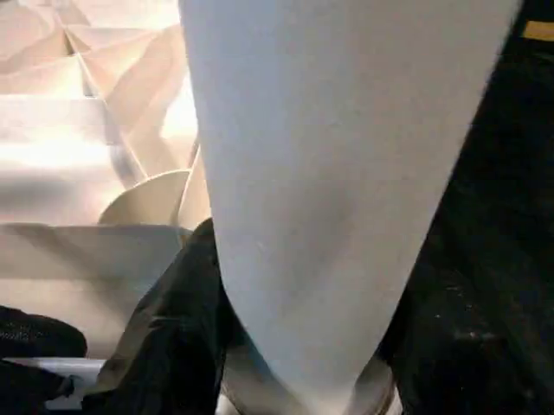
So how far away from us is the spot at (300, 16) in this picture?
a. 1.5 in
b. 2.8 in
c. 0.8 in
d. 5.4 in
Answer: a.
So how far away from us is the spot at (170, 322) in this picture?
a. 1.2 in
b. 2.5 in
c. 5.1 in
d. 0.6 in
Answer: b.
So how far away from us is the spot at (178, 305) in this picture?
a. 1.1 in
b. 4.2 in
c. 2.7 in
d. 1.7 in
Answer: c.
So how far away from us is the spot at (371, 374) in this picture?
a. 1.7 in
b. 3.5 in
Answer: b.
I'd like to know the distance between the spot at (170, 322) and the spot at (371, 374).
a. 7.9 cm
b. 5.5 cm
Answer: b.
